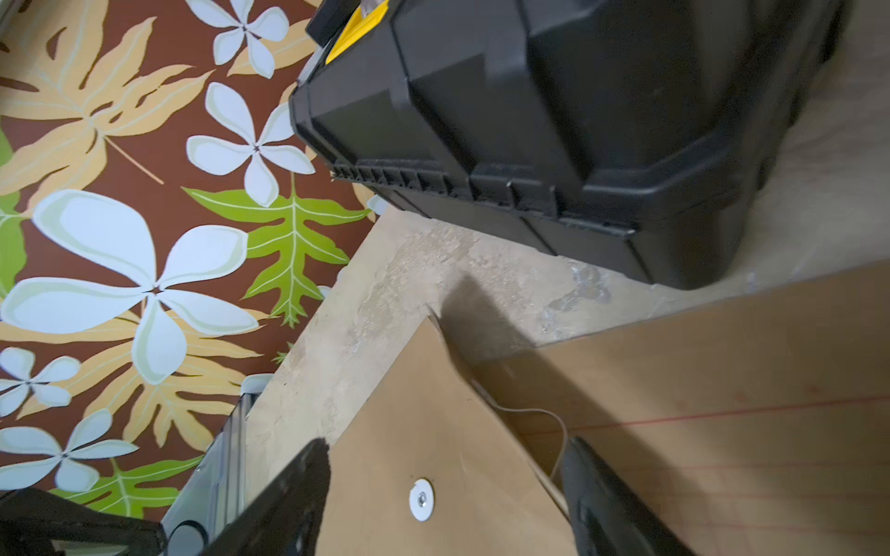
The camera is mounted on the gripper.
What forward distance along the gripper's axis separates the fingertips from the brown paper file bag @ column 424, row 431 in centimeters? Roughly is fine. Write numbers in words.
Answer:
Twelve centimetres
Should you shift left or right to be lined up with the brown paper file bag @ column 424, row 431?
Answer:
Left
